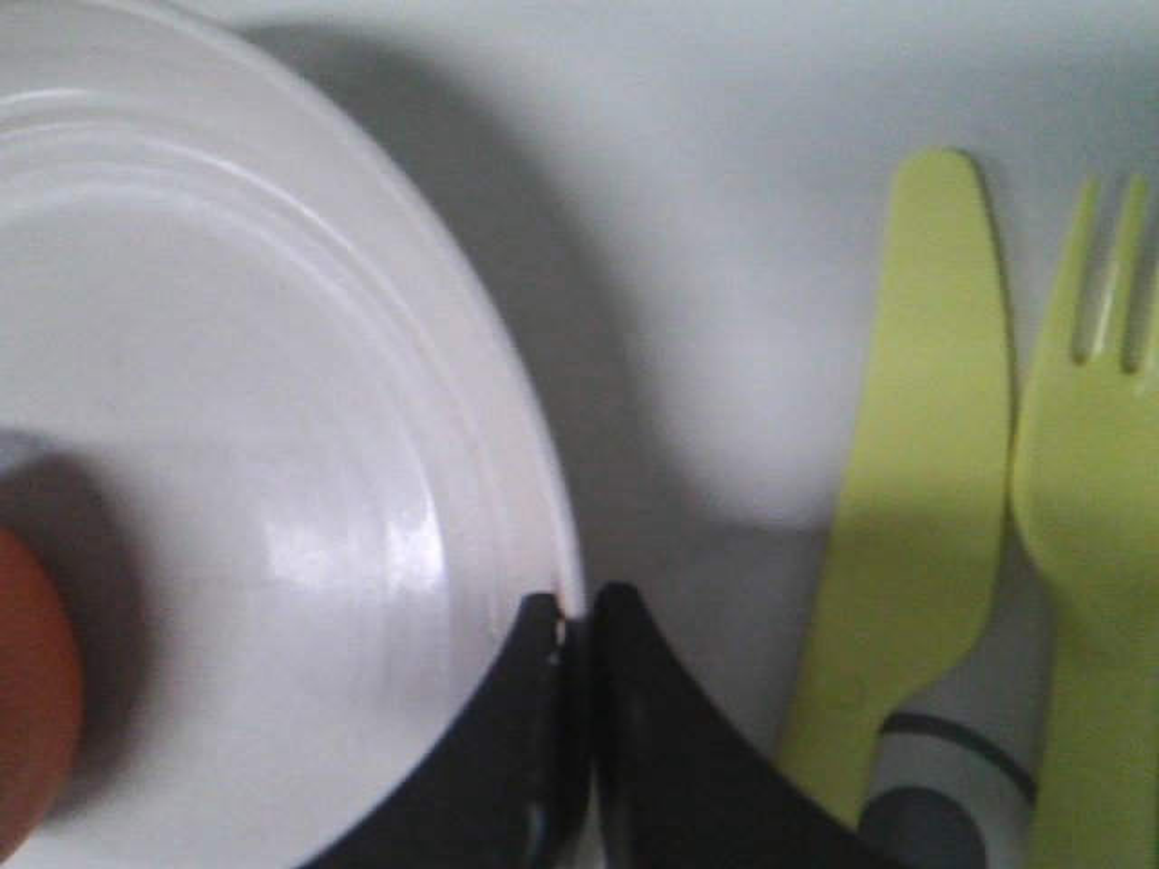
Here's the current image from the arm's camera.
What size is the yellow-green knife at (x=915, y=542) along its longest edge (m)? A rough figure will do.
0.09 m

